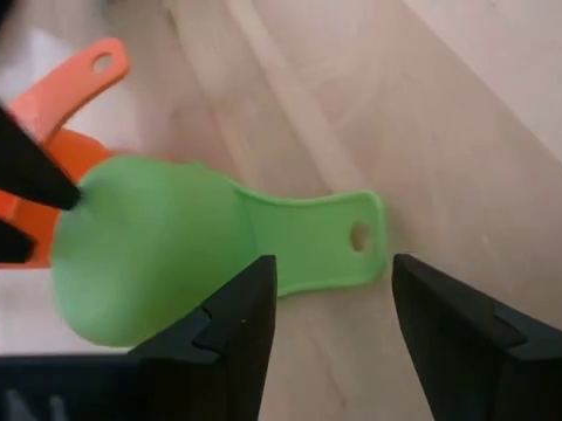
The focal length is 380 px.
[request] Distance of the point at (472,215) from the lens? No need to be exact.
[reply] ~11cm
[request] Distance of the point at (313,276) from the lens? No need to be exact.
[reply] ~13cm
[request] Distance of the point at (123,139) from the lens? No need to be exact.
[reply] ~23cm
